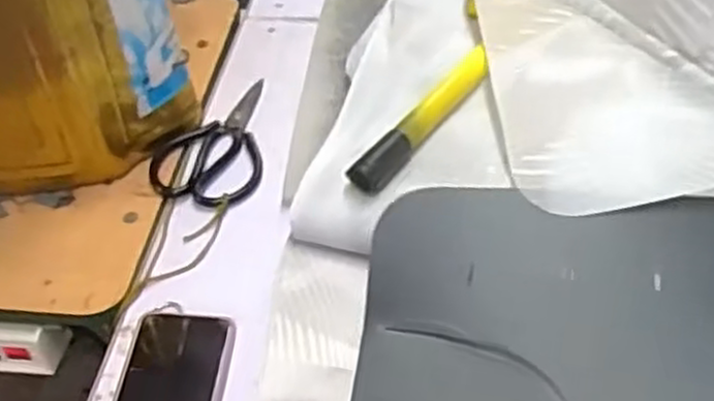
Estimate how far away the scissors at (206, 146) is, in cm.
77.4
